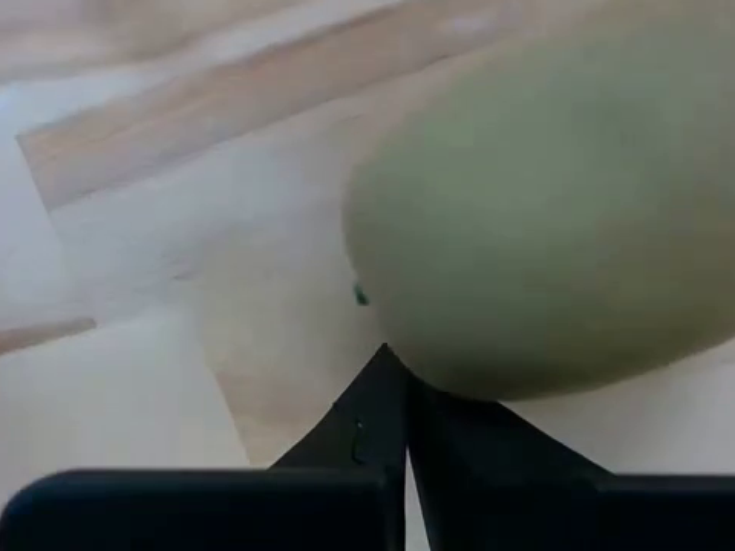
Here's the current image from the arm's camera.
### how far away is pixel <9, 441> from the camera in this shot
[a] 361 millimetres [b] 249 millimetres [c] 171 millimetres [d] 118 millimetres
[d]

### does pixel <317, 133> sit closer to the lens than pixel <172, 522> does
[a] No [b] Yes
[a]

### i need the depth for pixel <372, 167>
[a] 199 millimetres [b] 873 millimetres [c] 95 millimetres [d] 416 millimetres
[c]

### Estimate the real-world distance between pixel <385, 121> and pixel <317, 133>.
13 millimetres

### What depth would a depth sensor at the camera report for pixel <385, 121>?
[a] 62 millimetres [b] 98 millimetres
[b]

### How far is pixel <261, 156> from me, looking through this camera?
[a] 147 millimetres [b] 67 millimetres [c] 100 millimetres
[c]

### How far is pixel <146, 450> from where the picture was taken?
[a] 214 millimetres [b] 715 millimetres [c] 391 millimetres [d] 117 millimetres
[d]

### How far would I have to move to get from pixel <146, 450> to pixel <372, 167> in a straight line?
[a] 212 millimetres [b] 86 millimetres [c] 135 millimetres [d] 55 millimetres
[b]

